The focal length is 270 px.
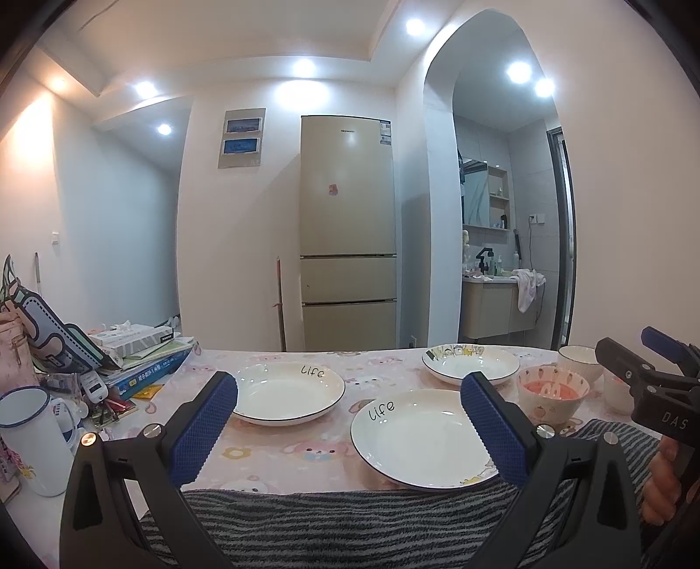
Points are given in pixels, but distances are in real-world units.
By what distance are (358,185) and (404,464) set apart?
1348 mm

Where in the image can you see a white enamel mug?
(31, 438)

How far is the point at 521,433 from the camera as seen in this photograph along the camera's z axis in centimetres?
6.1

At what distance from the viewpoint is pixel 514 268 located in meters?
2.145

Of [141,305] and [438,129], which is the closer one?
[438,129]

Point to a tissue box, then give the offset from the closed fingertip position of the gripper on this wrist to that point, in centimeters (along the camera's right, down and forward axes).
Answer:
[143,338], offset (-43.0, 5.6, 30.4)

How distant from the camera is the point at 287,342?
1.693 m

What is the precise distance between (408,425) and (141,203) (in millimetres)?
3757

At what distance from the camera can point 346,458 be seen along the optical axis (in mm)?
268

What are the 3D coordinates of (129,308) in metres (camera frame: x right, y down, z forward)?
(-2.607, 0.151, 2.387)

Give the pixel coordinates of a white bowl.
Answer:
(578,361)

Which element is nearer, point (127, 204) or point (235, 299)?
point (235, 299)

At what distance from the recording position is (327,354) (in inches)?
24.57

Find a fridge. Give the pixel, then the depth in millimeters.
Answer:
(348,232), 1376 millimeters

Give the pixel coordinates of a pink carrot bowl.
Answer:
[551,394]

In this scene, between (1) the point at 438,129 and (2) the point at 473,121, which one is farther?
(2) the point at 473,121

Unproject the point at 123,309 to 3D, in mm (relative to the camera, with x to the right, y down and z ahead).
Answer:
(-2585, 155, 2256)

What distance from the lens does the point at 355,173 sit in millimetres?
1341

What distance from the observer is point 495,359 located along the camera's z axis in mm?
514

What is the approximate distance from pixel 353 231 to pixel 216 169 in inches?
45.95

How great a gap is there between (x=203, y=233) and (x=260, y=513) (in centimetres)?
189.8

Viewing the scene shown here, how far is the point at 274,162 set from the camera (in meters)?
1.702

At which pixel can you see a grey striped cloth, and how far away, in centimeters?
(350, 521), 14.4 centimeters
